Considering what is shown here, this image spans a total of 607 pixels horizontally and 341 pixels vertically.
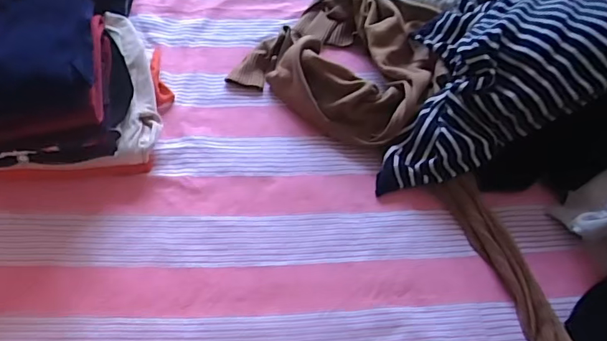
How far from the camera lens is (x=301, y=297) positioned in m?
0.727

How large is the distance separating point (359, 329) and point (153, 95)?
1.637 ft

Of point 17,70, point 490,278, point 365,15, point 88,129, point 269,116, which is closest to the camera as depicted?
point 17,70

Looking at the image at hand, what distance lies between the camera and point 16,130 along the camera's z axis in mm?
663

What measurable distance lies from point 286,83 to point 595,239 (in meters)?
0.554

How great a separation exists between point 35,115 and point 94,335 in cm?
31.1

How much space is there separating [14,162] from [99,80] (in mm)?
176

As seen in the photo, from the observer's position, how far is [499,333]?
2.305ft

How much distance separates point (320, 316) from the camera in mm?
684

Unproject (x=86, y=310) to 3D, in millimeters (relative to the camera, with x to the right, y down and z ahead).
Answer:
(-300, 193, 650)

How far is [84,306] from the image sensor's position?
65.2 centimetres

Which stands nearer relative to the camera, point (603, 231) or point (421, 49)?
point (603, 231)

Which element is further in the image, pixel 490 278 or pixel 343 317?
pixel 490 278

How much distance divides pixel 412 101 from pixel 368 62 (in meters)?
0.177

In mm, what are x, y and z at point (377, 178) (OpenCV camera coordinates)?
(119, 15, 821)

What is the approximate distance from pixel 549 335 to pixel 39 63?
29.99 inches

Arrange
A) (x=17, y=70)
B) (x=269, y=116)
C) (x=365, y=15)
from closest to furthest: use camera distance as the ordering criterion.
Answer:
(x=17, y=70) → (x=269, y=116) → (x=365, y=15)

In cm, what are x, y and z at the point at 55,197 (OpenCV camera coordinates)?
(-38.5, 4.2, 73.6)

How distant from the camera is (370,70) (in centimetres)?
97.2

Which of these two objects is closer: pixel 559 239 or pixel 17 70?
pixel 17 70

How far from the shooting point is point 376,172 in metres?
0.820

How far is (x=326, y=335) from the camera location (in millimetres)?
672

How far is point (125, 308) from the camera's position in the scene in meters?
0.656
